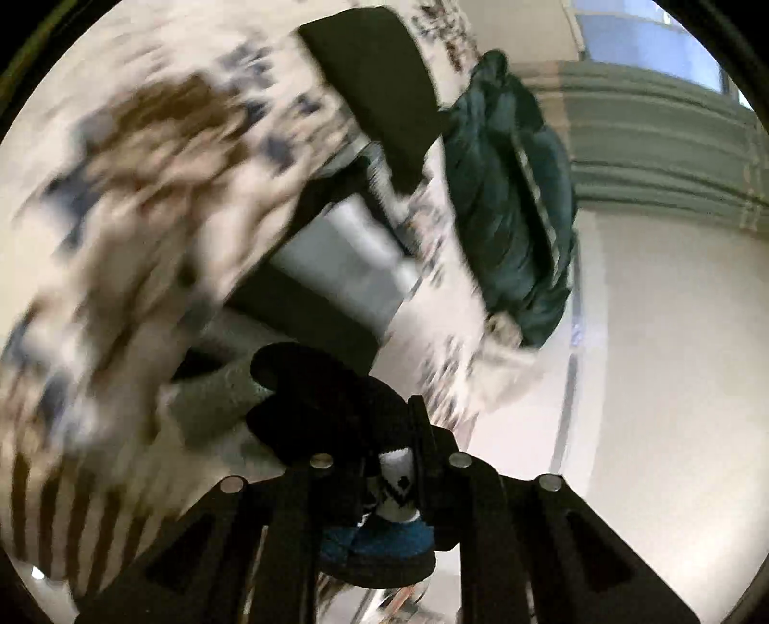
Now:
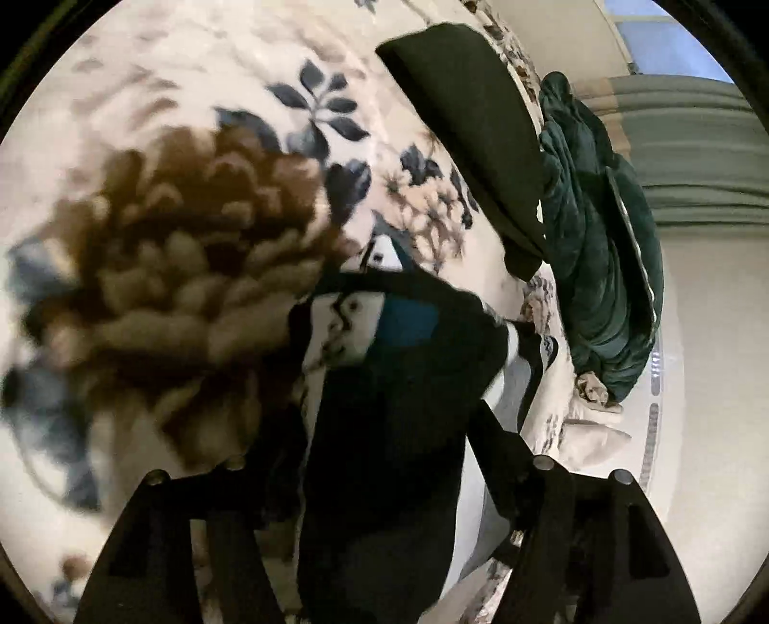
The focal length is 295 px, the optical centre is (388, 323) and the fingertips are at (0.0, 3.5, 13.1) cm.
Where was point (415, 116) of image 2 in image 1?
[318, 72]
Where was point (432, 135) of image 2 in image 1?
[328, 84]
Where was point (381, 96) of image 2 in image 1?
[292, 60]
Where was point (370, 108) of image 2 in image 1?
[280, 68]
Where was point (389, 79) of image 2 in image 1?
[301, 50]
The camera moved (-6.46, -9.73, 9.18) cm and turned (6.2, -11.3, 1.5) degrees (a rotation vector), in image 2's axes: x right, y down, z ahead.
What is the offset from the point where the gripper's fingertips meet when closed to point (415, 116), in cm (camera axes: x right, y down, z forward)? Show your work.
Same point in image 1: (318, 72)
Lens distortion: too large to triangulate
Depth ≈ 19.3 cm
Right of the camera ≈ 2.2 cm
Down from the camera ≈ -16.5 cm
From the fingertips = (right, down, depth) − fingertips = (2.2, -16.5, 19.3) − (0.0, 3.5, 13.1) = (2.2, -20.0, 6.2) cm
Would the fingertips close on that exact spot? no
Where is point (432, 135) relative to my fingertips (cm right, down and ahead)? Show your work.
Same point in image 1: (328, 84)
Lens distortion: too large to triangulate
Depth ≈ 21.0 cm
Right of the camera ≈ 3.7 cm
Down from the camera ≈ -15.8 cm
From the fingertips = (right, down, depth) − fingertips = (3.7, -15.8, 21.0) − (0.0, 3.5, 13.1) = (3.7, -19.3, 7.9) cm
Would the fingertips close on that exact spot? no
